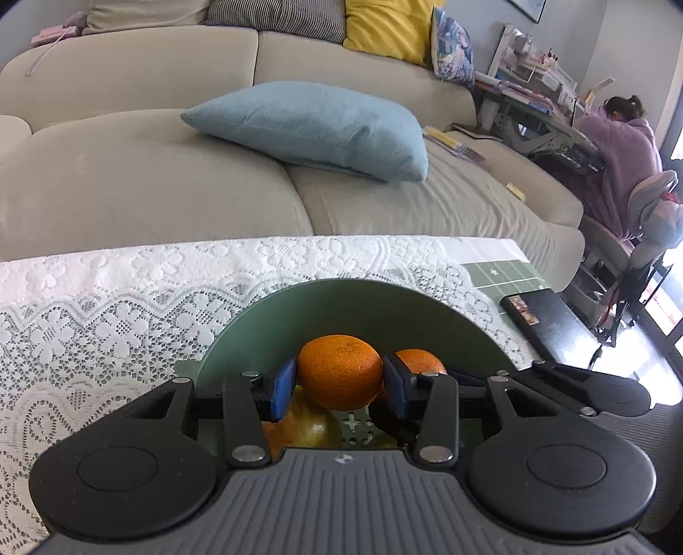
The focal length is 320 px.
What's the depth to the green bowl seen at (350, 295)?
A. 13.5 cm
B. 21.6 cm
B

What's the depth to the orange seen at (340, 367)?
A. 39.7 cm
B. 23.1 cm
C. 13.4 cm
C

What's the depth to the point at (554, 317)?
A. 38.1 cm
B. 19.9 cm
A

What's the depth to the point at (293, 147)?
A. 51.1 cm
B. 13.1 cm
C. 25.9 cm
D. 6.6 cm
A

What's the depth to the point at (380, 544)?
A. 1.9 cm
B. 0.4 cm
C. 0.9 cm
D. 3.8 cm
D

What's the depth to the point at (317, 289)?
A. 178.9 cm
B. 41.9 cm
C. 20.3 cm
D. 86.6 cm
C

